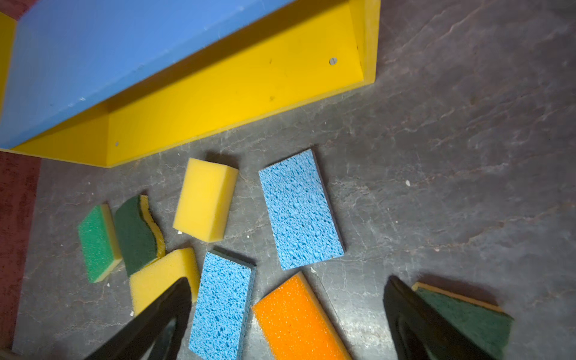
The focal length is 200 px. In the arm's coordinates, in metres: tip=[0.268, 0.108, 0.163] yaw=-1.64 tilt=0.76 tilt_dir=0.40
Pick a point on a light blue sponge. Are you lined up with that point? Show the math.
Light blue sponge: pixel (304, 230)
Where the gripper would land if it went straight down: (335, 251)
Offset right in the image ≈ -0.035 m
Offset up in the image ≈ 0.021 m
Image right, in the arm's axes = (cos(yaw), sin(yaw)) = (cos(-1.64), sin(-1.64)) = (-0.069, -0.998)
Image up, in the arm's axes = (-sin(yaw), cos(yaw)) = (0.998, -0.069)
Move = offset right × image right + offset up × image up = -0.035 × (-0.069, -0.998) + 0.021 × (0.998, -0.069) = (0.023, 0.033) m
Goal = tip + move = (0.268, 0.108) + (0.023, 0.033) = (0.291, 0.141) m
Length of the move = √(0.023² + 0.033²) = 0.040 m
Lined up (within 0.02 m)? 0.040 ≥ 0.02, so no
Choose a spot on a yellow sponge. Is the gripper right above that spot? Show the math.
Yellow sponge: pixel (201, 219)
Where the gripper would land if it went straight down: (335, 251)
Offset right in the image ≈ -0.175 m
Offset up in the image ≈ 0.031 m
Image right, in the arm's axes = (cos(yaw), sin(yaw)) = (cos(-1.64), sin(-1.64)) = (-0.069, -0.998)
Image up, in the arm's axes = (-sin(yaw), cos(yaw)) = (0.998, -0.069)
Move = offset right × image right + offset up × image up = -0.175 × (-0.069, -0.998) + 0.031 × (0.998, -0.069) = (0.043, 0.173) m
Goal = tip + move = (0.268, 0.108) + (0.043, 0.173) = (0.311, 0.281) m
Length of the move = √(0.043² + 0.173²) = 0.178 m
Lined up (within 0.02 m)? 0.178 ≥ 0.02, so no
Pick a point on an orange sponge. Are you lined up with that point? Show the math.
Orange sponge: pixel (298, 331)
Where the gripper would land if it went straight down: (335, 251)
Offset right in the image ≈ -0.041 m
Offset up in the image ≈ -0.078 m
Image right, in the arm's axes = (cos(yaw), sin(yaw)) = (cos(-1.64), sin(-1.64)) = (-0.069, -0.998)
Image up, in the arm's axes = (-sin(yaw), cos(yaw)) = (0.998, -0.069)
Move = offset right × image right + offset up × image up = -0.041 × (-0.069, -0.998) + (-0.078) × (0.998, -0.069) = (-0.075, 0.046) m
Goal = tip + move = (0.268, 0.108) + (-0.075, 0.046) = (0.193, 0.154) m
Length of the move = √((-0.075)² + 0.046²) = 0.088 m
Lined up (within 0.02 m)? 0.088 ≥ 0.02, so no
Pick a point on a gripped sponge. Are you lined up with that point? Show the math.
Gripped sponge: pixel (97, 234)
Where the gripper would land if it went straight down: (335, 251)
Offset right in the image ≈ -0.425 m
Offset up in the image ≈ 0.005 m
Image right, in the arm's axes = (cos(yaw), sin(yaw)) = (cos(-1.64), sin(-1.64)) = (-0.069, -0.998)
Image up, in the arm's axes = (-sin(yaw), cos(yaw)) = (0.998, -0.069)
Move = offset right × image right + offset up × image up = -0.425 × (-0.069, -0.998) + 0.005 × (0.998, -0.069) = (0.034, 0.424) m
Goal = tip + move = (0.268, 0.108) + (0.034, 0.424) = (0.302, 0.532) m
Length of the move = √(0.034² + 0.424²) = 0.425 m
Lined up (within 0.02 m)? 0.425 ≥ 0.02, so no
